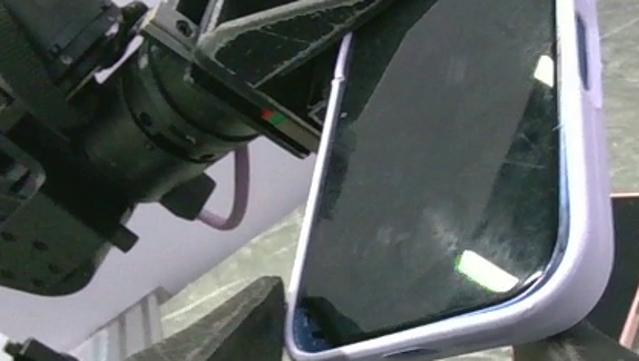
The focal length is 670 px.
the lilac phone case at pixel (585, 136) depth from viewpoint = 0.104 meters
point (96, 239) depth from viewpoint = 0.316 meters
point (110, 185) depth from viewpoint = 0.308 meters
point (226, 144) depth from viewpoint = 0.275 meters
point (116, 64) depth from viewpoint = 0.293 meters
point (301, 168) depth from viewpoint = 0.768 meters
